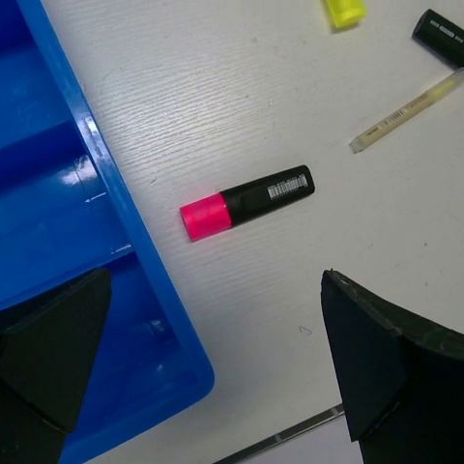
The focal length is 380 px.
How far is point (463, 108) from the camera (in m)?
0.327
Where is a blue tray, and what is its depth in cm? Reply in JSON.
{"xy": [29, 207], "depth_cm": 26.5}
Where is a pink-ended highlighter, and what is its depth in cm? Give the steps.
Pixel: (225, 210)
Opposite edges: (185, 226), (310, 176)
Size in pixels = sqrt((310 - 185)^2 + (226 - 176)^2) = 135 px
Real size: about 10.4 cm
Distance from the camera = focal length * real size / size in pixels = 380 * 10.4 / 135 = 29.3 cm
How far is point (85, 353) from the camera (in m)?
0.125
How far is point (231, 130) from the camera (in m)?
0.292
